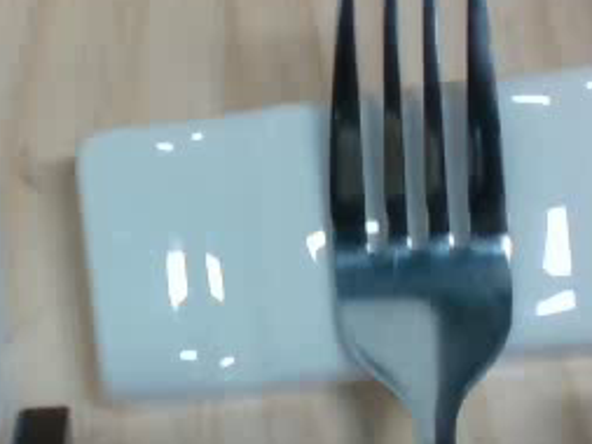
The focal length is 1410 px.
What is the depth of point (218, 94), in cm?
24.1
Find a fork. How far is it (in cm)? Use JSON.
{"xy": [422, 302], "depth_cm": 20.8}
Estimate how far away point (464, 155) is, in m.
0.210
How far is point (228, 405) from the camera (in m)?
0.229
